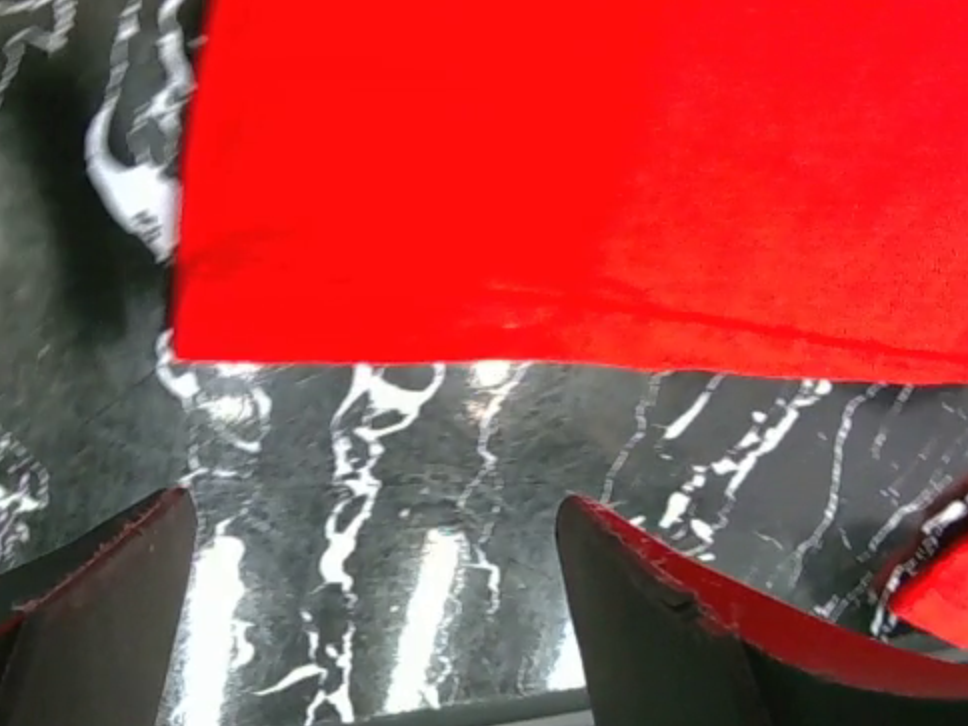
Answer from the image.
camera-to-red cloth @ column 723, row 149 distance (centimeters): 20.4
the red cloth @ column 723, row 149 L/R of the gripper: right
